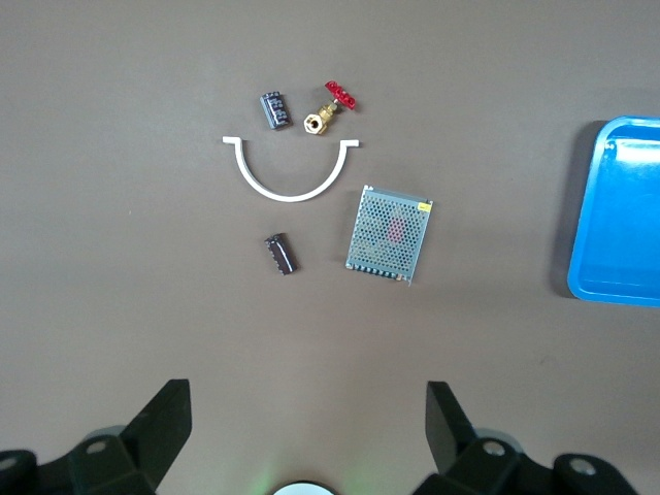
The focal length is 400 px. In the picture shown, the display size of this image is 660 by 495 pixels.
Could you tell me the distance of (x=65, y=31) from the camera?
584 millimetres

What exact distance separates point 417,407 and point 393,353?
10.7 centimetres

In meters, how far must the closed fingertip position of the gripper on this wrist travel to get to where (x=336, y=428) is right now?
0.574

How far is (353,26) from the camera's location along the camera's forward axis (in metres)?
0.562

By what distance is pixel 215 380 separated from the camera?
0.680m

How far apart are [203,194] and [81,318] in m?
0.306

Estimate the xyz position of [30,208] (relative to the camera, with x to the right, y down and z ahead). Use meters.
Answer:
(-0.489, -0.069, 0.639)

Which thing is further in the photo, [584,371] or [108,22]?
[584,371]

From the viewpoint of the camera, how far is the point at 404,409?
67.2cm

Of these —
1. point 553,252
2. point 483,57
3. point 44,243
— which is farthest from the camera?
point 44,243

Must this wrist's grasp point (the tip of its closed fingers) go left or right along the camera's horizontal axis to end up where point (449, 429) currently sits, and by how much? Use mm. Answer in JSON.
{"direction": "right", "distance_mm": 45}

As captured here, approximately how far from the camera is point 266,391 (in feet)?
2.226

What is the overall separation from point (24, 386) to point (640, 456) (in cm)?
106.7

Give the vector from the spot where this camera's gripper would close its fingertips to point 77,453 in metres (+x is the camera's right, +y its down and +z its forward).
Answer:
(-0.056, -0.010, -0.062)

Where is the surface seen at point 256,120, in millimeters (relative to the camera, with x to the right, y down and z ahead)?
(-115, -196, 594)

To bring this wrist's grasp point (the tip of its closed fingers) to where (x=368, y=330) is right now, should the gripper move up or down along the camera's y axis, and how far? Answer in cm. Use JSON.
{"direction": "down", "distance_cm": 6.5}

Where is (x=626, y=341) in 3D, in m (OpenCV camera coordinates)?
(0.465, 0.143, 0.628)

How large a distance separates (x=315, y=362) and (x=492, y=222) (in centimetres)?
36.0

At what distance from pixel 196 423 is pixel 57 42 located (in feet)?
2.111

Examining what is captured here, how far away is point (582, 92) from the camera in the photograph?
562 millimetres

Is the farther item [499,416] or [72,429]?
[72,429]

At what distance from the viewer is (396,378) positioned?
2.171ft

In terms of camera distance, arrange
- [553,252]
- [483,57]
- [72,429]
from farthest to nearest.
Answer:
[72,429] → [553,252] → [483,57]

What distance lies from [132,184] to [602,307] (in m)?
0.761

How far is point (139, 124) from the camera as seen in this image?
604 mm

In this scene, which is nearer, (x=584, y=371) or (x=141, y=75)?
(x=141, y=75)

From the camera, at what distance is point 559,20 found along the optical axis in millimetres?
546
